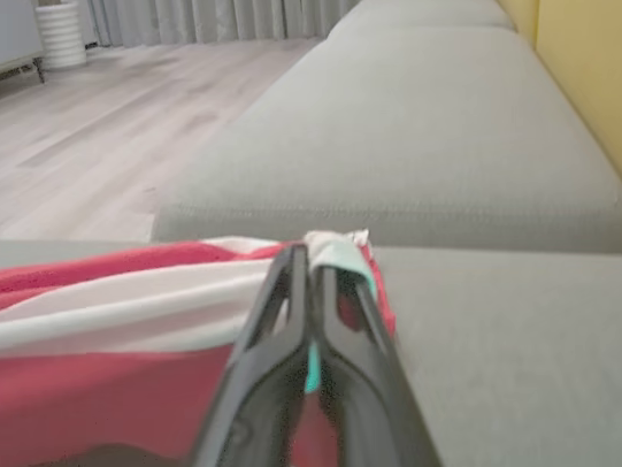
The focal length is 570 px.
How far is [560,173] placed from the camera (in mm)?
633

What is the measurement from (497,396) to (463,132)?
48.6 cm

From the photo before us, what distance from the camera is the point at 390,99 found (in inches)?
33.96

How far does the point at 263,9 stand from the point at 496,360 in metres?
3.703

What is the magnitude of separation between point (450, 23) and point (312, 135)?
1.017 m

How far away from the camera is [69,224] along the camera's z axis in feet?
4.734

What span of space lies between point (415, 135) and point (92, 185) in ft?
4.010

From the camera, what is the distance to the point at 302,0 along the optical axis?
11.779 feet

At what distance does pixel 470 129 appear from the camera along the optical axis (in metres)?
0.739

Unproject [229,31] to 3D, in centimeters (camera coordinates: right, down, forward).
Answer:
(-55.2, -136.4, 377.2)

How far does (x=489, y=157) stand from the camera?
663 mm

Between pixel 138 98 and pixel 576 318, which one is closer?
pixel 576 318

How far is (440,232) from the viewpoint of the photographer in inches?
23.56

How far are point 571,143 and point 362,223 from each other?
0.304 metres

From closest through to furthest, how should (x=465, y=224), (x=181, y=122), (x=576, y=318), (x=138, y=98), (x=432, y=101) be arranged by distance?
(x=576, y=318)
(x=465, y=224)
(x=432, y=101)
(x=181, y=122)
(x=138, y=98)

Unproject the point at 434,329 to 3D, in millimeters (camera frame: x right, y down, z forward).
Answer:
(76, 59, 353)

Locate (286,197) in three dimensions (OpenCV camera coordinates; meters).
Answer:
(-0.028, -0.042, 0.647)

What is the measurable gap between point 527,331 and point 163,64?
10.418 ft

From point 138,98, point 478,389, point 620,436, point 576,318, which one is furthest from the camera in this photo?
point 138,98

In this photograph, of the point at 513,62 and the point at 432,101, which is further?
the point at 513,62

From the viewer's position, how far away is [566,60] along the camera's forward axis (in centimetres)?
107.4

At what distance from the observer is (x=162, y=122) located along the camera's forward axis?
2169 millimetres

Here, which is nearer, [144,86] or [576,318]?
[576,318]
